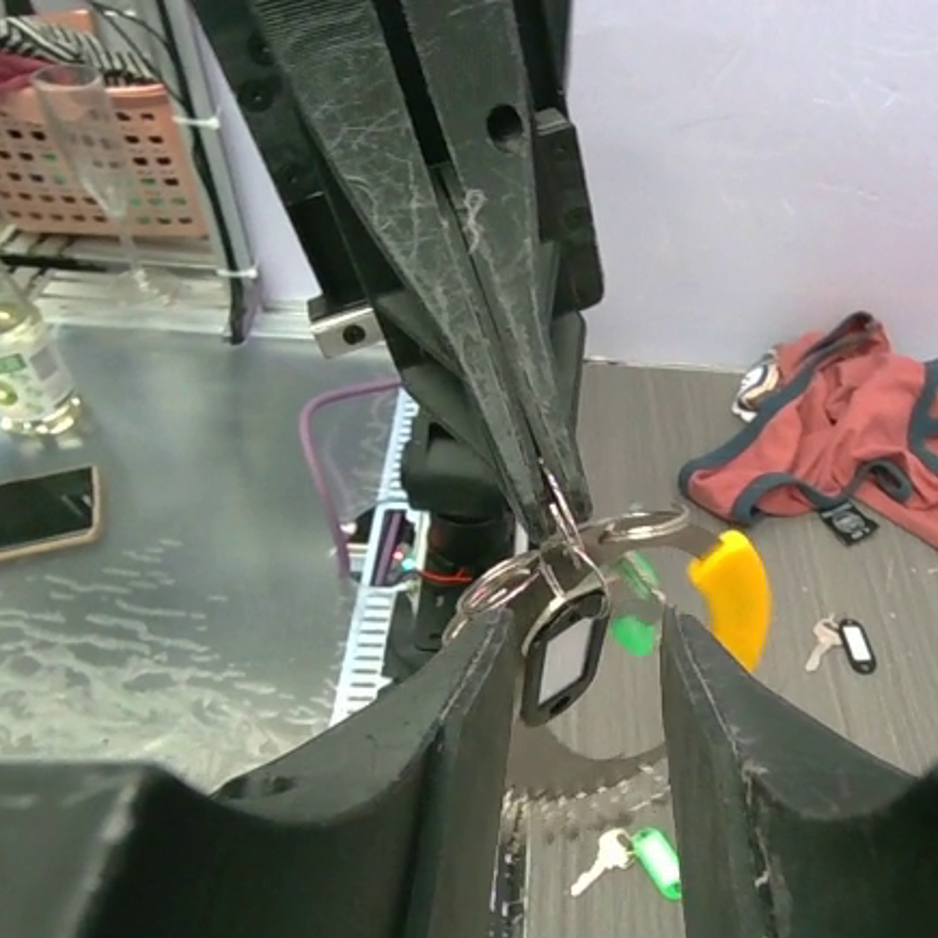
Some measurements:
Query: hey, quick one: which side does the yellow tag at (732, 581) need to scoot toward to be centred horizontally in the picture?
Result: left
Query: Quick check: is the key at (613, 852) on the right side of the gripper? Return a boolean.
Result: True
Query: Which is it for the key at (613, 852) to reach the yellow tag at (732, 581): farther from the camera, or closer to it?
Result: closer
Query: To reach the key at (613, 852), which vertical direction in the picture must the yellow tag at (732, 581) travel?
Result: down
